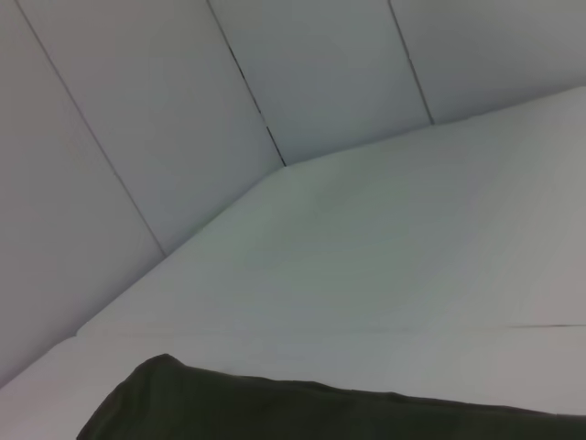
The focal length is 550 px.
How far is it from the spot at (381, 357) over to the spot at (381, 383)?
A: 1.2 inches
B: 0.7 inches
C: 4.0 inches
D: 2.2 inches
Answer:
A: 1.2 inches
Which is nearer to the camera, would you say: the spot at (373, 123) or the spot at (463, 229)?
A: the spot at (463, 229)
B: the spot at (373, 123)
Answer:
A: the spot at (463, 229)
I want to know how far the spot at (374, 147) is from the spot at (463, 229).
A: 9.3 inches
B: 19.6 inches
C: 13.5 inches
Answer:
B: 19.6 inches
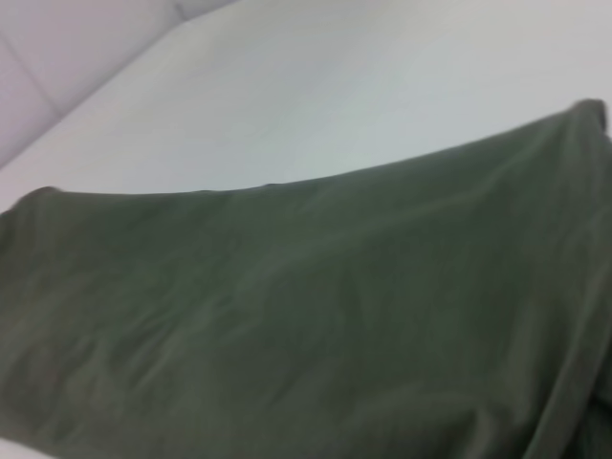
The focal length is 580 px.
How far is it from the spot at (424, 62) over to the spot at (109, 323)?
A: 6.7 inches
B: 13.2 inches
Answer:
B: 13.2 inches
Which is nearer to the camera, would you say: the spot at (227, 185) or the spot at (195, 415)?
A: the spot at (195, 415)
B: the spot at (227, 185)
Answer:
A: the spot at (195, 415)
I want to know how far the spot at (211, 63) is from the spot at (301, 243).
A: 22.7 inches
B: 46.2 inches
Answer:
A: 22.7 inches
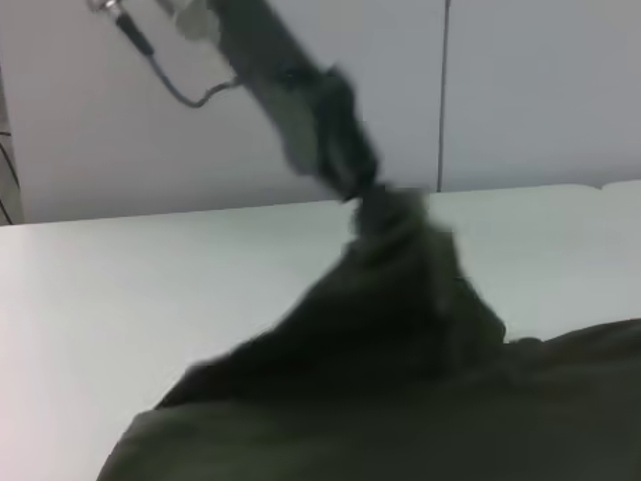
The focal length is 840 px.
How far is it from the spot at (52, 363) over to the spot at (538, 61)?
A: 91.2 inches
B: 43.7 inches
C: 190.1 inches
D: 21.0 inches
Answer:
D: 21.0 inches
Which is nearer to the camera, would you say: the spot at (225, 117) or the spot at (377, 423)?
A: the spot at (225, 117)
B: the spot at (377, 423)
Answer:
B: the spot at (377, 423)
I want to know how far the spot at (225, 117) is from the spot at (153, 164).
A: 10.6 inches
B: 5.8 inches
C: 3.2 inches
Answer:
C: 3.2 inches
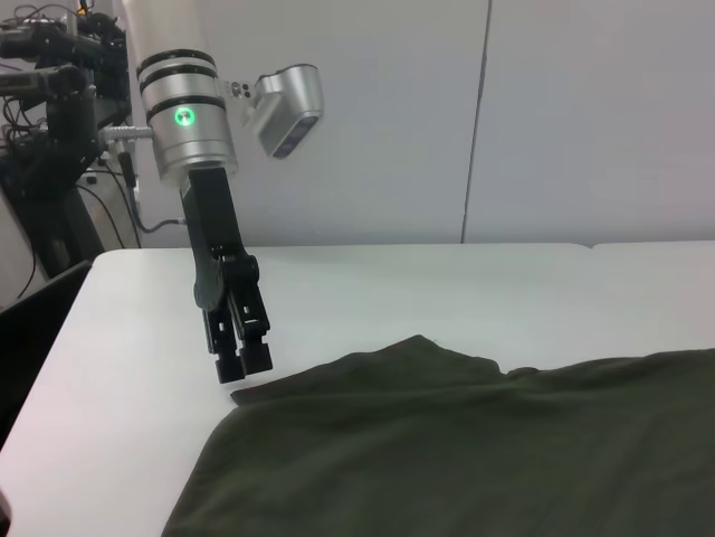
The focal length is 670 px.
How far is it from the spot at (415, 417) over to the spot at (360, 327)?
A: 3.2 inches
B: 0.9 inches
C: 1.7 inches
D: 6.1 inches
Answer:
D: 6.1 inches
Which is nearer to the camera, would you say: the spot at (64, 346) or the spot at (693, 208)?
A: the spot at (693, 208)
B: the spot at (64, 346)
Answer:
B: the spot at (64, 346)
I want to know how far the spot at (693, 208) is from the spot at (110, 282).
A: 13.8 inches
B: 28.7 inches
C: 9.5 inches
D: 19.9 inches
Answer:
B: 28.7 inches
